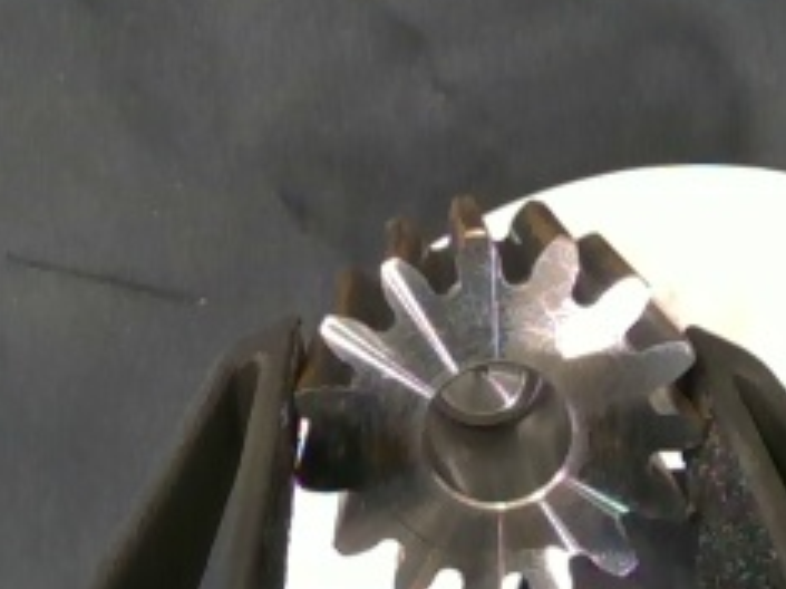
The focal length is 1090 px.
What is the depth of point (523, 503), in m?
0.112
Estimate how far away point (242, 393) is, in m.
0.108
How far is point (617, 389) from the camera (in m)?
0.110
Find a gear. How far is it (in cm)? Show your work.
Location: (500, 403)
Edges: (392, 539), (631, 278)
Span in the image = √((631 − 392)² + (539 − 278)²) = 354 px
True span ≈ 3.6 cm
Depth = focal length × true span / span in the image = 1090 × 3.6 / 354 = 11.1 cm
